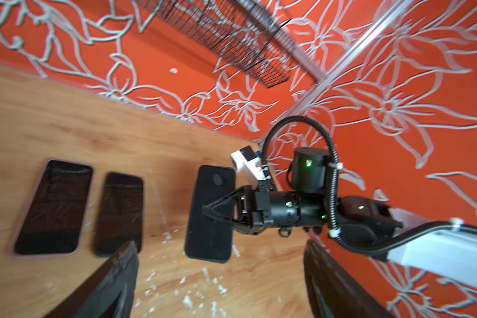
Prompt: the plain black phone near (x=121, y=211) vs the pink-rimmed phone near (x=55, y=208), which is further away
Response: plain black phone

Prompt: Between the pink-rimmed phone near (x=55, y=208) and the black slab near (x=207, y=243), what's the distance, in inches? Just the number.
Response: 9.4

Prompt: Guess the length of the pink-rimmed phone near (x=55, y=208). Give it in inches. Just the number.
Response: 5.6

